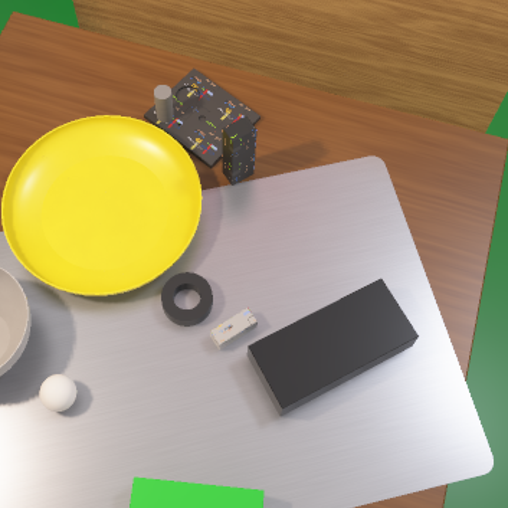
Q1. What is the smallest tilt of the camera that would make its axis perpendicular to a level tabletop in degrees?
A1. 23°.

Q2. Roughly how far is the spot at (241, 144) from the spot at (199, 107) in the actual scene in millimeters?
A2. 147 mm.

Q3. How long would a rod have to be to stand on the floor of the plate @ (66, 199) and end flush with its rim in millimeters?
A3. 30 mm.

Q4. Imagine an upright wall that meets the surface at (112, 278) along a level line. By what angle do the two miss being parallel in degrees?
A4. 69°.

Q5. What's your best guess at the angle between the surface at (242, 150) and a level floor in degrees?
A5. 90°.

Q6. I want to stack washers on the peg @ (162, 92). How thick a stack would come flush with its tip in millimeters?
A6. 54 mm.

